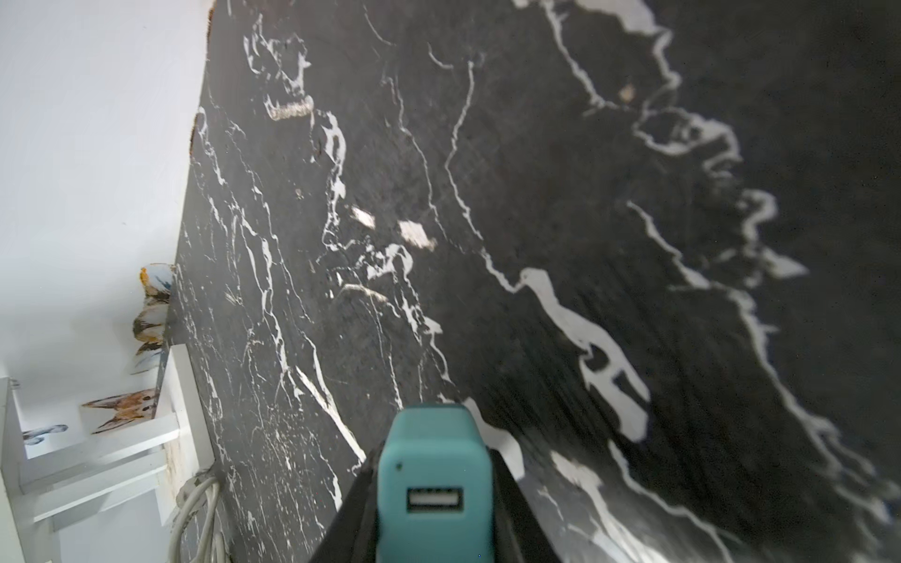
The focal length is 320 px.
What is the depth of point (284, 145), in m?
0.20
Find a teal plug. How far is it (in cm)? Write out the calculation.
Position in the image: (439, 458)
Edge pixels: (377, 484), (492, 483)
Apparent span = sqrt((492 - 377)^2 + (484 - 483)^2) = 115 px
Actual span: about 2.6 cm
Depth = focal length * actual span / apparent span = 320 * 2.6 / 115 = 7.2 cm
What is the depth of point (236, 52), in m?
0.23
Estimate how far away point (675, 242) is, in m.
0.08
